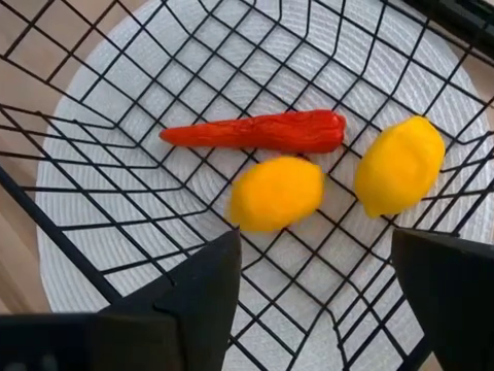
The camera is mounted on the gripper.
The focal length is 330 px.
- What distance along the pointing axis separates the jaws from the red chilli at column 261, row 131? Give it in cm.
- 14.9 cm
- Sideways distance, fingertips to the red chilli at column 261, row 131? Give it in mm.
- Left 29 mm
